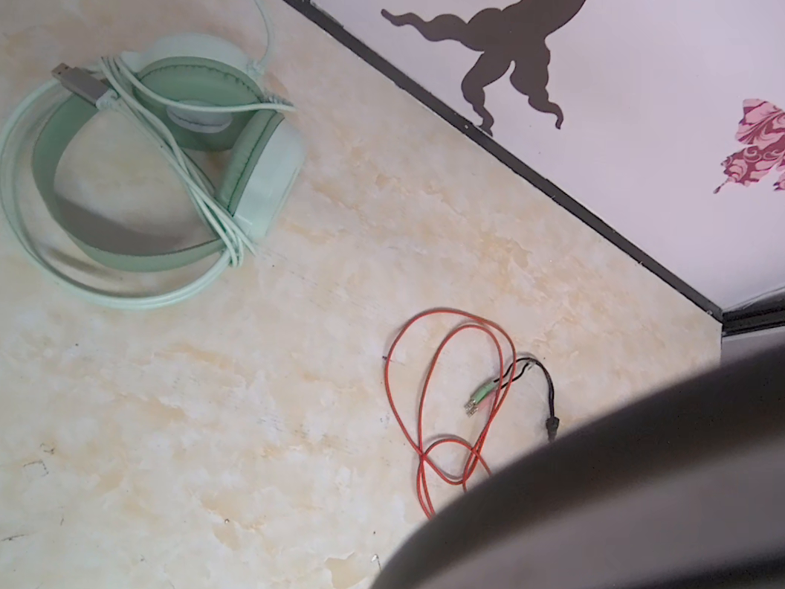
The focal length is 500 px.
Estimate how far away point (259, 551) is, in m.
0.423
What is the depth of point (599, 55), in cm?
54.1
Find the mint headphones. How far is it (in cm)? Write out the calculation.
Position in the image: (186, 88)
Endpoints: (36, 262), (265, 64)
Span in the image = sqrt((265 - 36)**2 + (262 - 64)**2) = 303 px
True span ~ 22.7 cm
Depth = focal length * true span / span in the image = 500 * 22.7 / 303 = 37.5 cm
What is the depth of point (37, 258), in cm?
37.6
